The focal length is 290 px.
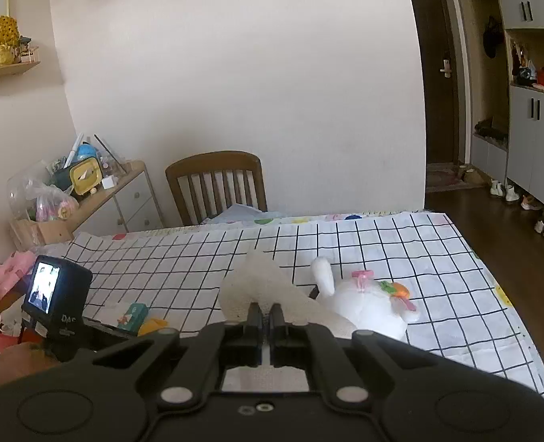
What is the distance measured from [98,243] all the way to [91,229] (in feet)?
0.849

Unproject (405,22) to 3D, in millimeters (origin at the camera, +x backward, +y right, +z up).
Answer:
(-939, 553, 833)

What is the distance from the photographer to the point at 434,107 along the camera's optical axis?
2482mm

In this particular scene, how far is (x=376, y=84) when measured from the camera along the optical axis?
1.087 meters

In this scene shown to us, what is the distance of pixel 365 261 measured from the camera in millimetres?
463

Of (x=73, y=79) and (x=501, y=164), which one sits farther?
(x=501, y=164)

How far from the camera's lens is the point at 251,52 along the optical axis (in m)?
1.066

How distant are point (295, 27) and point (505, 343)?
3.931 feet

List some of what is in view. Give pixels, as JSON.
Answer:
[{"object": "limp cream cloth", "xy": [260, 283]}]

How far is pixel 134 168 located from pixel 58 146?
411 mm

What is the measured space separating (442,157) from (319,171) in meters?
2.144

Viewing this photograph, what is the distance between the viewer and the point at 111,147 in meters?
1.277

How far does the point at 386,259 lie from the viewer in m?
0.460

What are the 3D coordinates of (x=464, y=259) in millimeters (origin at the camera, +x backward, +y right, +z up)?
(-416, 319, -58)

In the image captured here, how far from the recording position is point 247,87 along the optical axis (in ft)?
3.730

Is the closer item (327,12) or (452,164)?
(327,12)

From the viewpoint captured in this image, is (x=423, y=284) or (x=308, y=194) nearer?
(x=423, y=284)

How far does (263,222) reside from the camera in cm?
63.4
